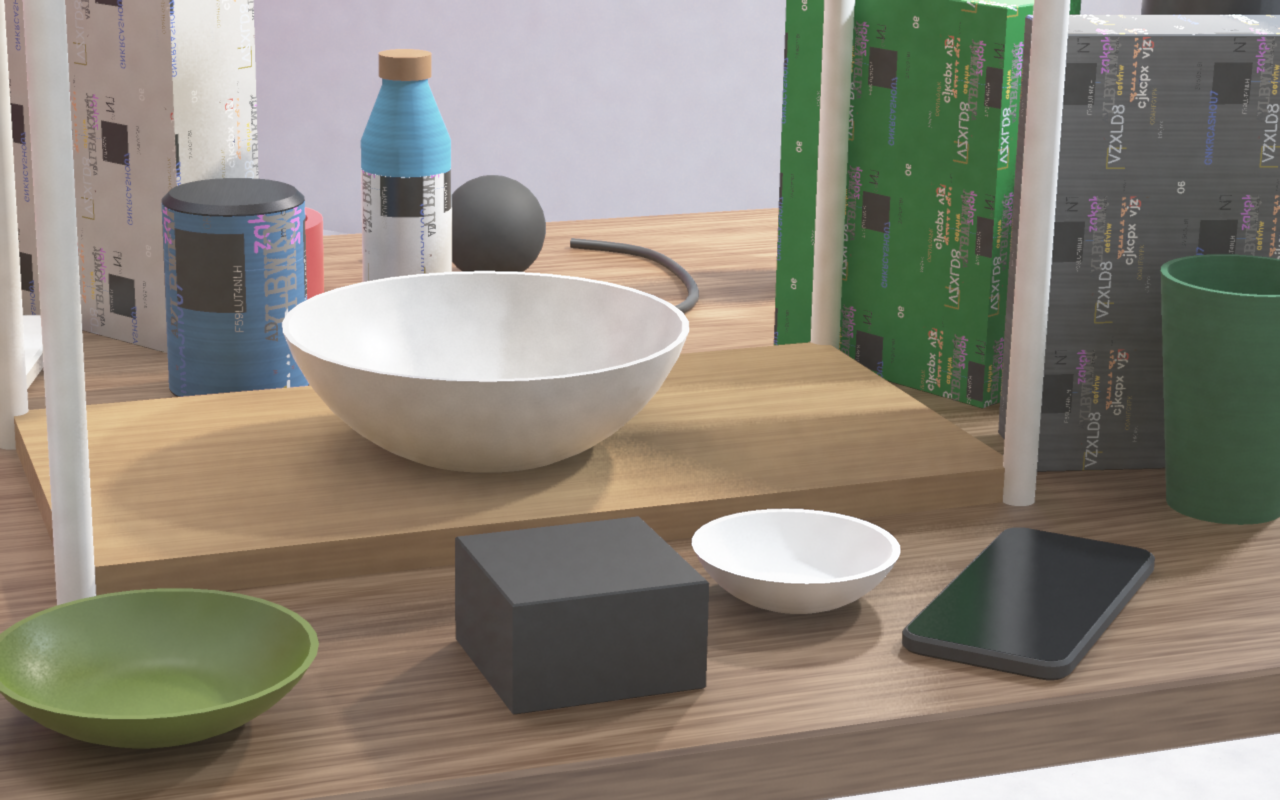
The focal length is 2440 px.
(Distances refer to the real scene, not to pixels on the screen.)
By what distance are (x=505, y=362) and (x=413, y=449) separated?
0.137 metres

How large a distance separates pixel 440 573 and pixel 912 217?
1.259 ft

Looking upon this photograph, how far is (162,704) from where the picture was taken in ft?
3.018

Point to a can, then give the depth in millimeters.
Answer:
(232, 284), 1254 millimeters

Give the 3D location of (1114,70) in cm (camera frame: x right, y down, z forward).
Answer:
(22.3, -15.5, 115.1)

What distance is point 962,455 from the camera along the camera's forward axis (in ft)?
3.861

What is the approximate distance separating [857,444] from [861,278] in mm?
183

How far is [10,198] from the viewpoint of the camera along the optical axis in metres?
1.178

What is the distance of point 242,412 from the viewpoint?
122.0cm

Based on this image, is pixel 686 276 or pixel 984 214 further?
pixel 686 276

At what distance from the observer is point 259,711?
2.908 feet

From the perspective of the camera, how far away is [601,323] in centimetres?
123.2

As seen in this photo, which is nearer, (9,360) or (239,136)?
(9,360)

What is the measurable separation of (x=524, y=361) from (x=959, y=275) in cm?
24.0

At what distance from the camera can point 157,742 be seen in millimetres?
872

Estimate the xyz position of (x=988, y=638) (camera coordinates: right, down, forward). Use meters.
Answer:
(0.140, 0.096, 0.985)

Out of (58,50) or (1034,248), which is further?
(1034,248)

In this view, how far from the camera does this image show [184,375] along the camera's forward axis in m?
1.277
